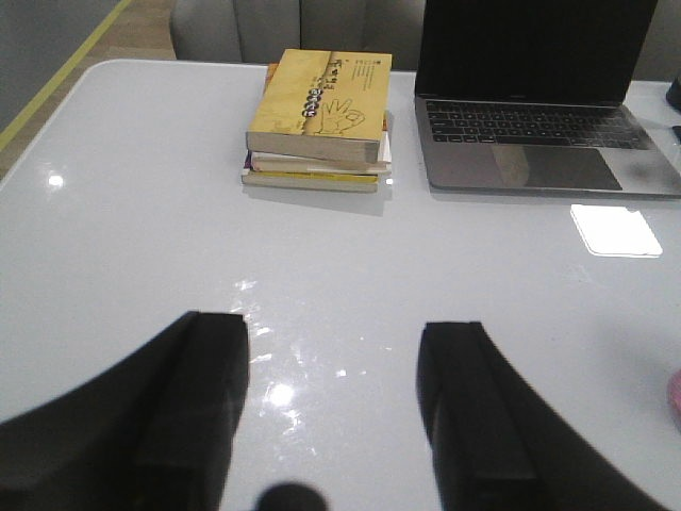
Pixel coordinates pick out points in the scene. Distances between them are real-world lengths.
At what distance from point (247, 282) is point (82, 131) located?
33.6cm

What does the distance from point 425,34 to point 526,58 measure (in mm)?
144

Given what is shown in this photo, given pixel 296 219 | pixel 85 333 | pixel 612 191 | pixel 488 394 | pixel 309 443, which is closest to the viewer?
pixel 488 394

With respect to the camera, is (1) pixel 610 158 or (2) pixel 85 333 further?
(1) pixel 610 158

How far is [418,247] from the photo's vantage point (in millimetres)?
529

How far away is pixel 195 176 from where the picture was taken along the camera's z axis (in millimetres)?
599

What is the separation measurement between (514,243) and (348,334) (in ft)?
0.692

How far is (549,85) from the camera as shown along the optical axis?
735 mm

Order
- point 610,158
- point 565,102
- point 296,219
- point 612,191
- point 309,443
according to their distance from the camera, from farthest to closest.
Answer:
point 565,102, point 610,158, point 612,191, point 296,219, point 309,443

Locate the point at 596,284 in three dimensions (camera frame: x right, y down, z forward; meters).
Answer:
(0.244, 0.051, 0.503)

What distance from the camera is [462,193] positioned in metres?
0.598

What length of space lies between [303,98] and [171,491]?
57.0 cm

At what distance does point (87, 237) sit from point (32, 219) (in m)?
0.067

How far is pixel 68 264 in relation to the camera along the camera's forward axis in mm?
493

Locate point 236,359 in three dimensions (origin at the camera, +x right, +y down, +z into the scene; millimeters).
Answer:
(-20, 25, 101)

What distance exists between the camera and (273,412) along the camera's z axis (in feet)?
1.285

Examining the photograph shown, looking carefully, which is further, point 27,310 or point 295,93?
point 295,93

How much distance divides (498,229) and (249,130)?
285 millimetres

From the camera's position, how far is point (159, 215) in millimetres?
548

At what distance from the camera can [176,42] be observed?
92.3 cm

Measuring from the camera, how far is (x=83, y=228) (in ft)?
1.733

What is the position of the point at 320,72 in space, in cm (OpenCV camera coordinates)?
(-2.6, -20.0, 66.0)

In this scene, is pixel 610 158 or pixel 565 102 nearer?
pixel 610 158
